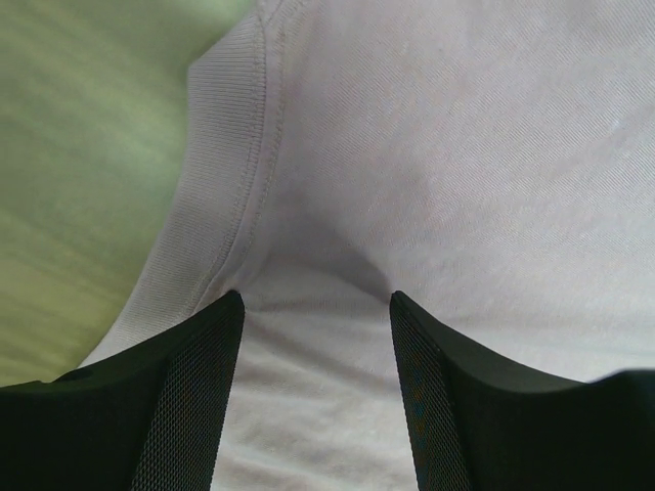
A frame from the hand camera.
<question>What distance separates the point at column 124, row 79 from the camera?</question>
<answer>about 11.6 cm</answer>
<question>Which one is closer to the lens, the point at column 613, row 253 or the point at column 235, row 324, in this image?</question>
<answer>the point at column 235, row 324</answer>
<question>Where along the depth axis is the point at column 478, row 271, counting from the camera?</question>
<answer>about 15.4 cm</answer>
